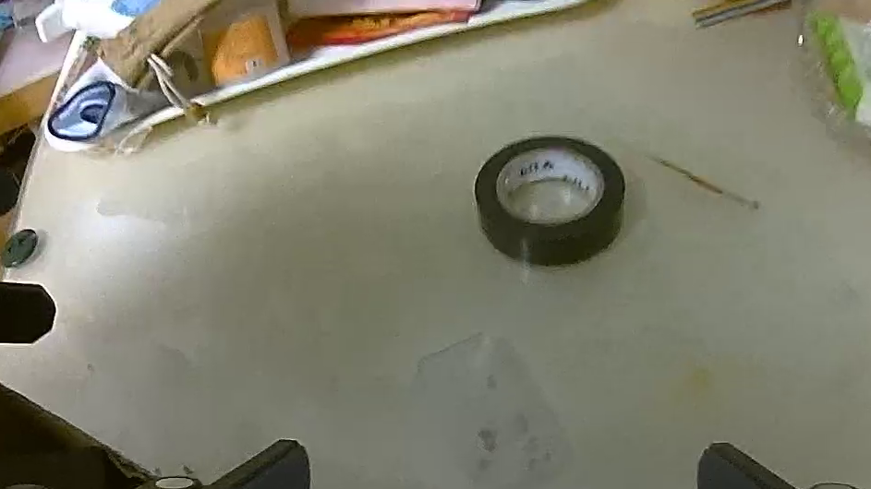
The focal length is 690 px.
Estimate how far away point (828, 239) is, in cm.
32.3
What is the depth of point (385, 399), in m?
0.29
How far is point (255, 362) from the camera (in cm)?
30.4
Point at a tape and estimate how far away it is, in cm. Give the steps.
Pixel: (551, 200)
Edge pixels: (475, 201), (624, 201)
Span in pixels = 624 - 475 = 149 px
Physical span ≈ 7.1 cm
Depth = focal length · physical span / span in pixels = 690 · 7.1 / 149 = 32.9 cm
